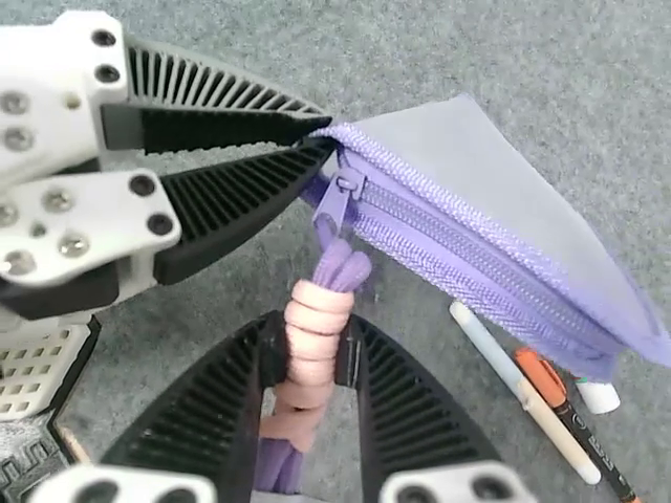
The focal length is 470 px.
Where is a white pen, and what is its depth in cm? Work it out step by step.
Position in the image: (532, 402)
Endpoints: (453, 303), (596, 482)
Span in pixels = sqrt((596 - 453)^2 + (482 - 303)^2) = 229 px
True span: about 13.8 cm
Distance = focal length * true span / span in pixels = 470 * 13.8 / 229 = 28.3 cm
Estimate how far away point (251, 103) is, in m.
0.162
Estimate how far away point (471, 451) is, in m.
0.084
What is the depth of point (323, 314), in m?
0.106
